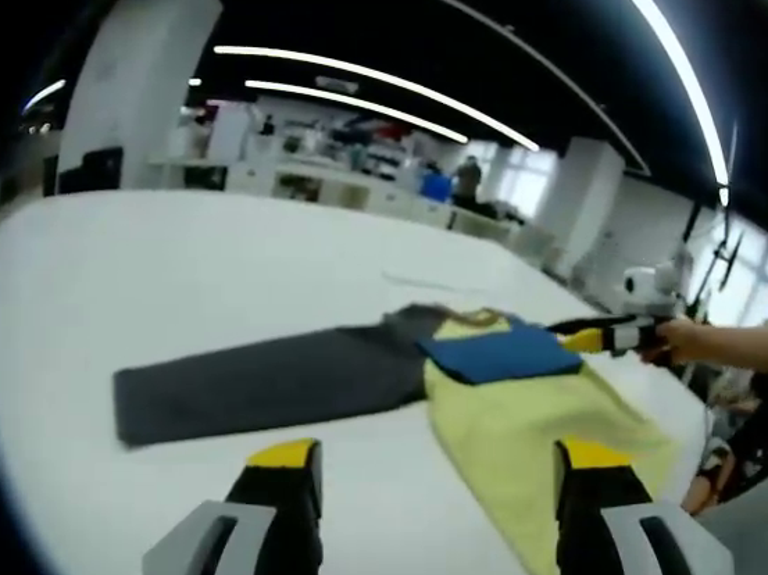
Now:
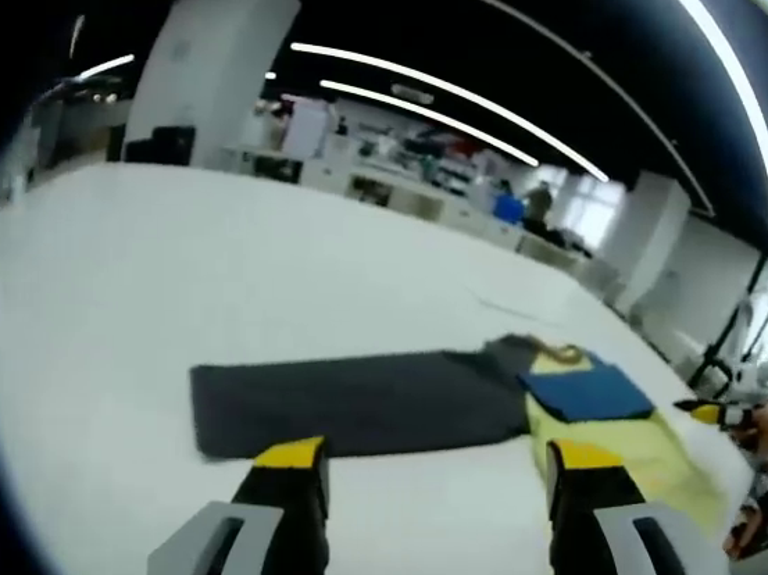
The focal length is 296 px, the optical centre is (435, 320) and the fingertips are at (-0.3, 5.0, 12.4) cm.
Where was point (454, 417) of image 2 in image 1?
[344, 388]
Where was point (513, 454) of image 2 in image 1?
[409, 420]
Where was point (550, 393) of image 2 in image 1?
[453, 357]
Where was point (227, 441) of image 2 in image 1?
[144, 430]
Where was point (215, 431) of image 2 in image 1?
[134, 422]
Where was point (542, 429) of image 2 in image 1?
[439, 393]
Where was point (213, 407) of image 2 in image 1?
[131, 402]
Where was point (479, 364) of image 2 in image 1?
[372, 335]
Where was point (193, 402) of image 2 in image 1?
[115, 400]
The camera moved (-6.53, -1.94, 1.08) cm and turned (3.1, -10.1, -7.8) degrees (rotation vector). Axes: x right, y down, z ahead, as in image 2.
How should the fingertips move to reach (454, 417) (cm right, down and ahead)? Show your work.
Match in image 1: (344, 388)
Lens distortion: too large to triangulate
Estimated depth ≈ 26.3 cm
Right of the camera ≈ 1.7 cm
Down from the camera ≈ 9.0 cm
Offset = (right, down, depth) − fingertips = (1.7, 9.0, 26.3) − (-0.3, 5.0, 12.4) = (2.0, 4.0, 13.9) cm
Between the fingers? no
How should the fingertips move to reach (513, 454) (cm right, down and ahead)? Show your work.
Match in image 1: (409, 420)
Lens distortion: too large to triangulate
Estimated depth ≈ 24.7 cm
Right of the camera ≈ 7.1 cm
Down from the camera ≈ 12.5 cm
Offset = (right, down, depth) − fingertips = (7.1, 12.5, 24.7) − (-0.3, 5.0, 12.4) = (7.4, 7.5, 12.3) cm
Between the fingers? no
